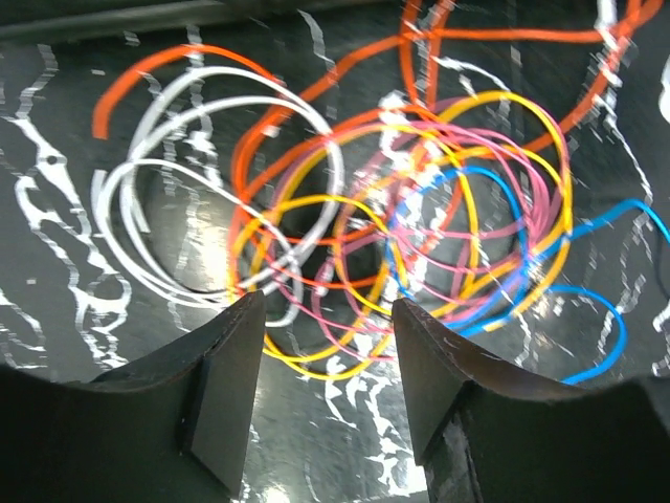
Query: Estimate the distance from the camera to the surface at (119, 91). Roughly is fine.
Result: Approx. 17 cm
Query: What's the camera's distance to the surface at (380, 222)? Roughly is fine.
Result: Approx. 18 cm
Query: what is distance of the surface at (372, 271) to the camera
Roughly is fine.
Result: Approx. 19 cm
